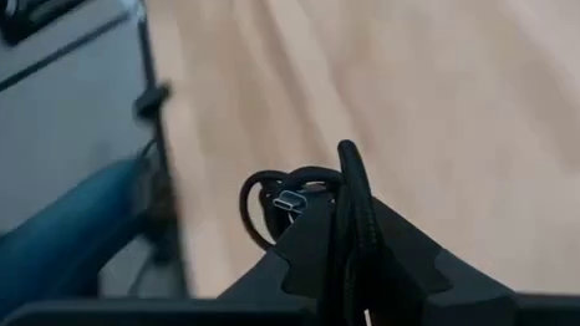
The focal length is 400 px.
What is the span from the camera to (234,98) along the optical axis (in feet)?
1.63

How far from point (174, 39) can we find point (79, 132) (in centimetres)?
144.9

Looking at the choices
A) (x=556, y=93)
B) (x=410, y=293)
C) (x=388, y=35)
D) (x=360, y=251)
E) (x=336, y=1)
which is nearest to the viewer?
(x=410, y=293)

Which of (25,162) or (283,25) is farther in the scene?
(25,162)

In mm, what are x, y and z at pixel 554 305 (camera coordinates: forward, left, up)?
(35, -23, -12)

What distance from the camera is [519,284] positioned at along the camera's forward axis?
327 mm

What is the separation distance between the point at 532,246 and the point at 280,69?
0.32 meters

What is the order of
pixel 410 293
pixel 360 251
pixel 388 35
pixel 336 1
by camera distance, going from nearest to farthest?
pixel 410 293, pixel 360 251, pixel 388 35, pixel 336 1

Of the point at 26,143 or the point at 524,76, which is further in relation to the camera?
the point at 26,143

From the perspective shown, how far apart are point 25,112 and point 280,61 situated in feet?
6.53

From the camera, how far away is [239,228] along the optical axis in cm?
43.7

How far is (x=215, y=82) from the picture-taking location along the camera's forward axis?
1.695 feet

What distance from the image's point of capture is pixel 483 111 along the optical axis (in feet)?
1.25

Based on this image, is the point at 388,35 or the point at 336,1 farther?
the point at 336,1

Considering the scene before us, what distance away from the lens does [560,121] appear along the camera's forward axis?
355mm

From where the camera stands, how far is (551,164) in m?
0.35

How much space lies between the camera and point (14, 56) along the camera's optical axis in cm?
221.4

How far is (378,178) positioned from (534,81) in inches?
6.82

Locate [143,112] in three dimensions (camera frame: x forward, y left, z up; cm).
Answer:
(54.4, 19.7, 6.8)

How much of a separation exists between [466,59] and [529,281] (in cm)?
21.8

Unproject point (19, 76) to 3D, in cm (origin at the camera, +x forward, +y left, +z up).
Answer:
(212.5, 143.7, 46.0)

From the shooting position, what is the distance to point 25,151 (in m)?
1.89

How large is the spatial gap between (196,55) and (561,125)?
43.4cm
